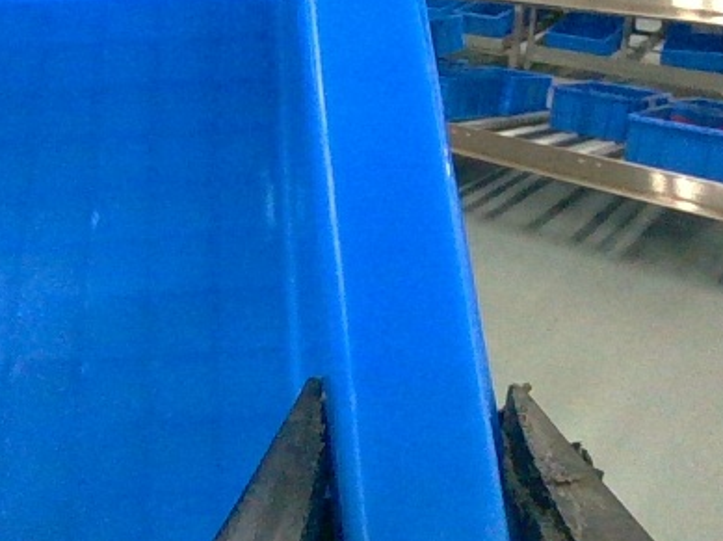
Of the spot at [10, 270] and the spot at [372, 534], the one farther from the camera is the spot at [10, 270].
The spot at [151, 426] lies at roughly 22.6 cm from the camera.
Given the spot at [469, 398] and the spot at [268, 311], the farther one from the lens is the spot at [268, 311].
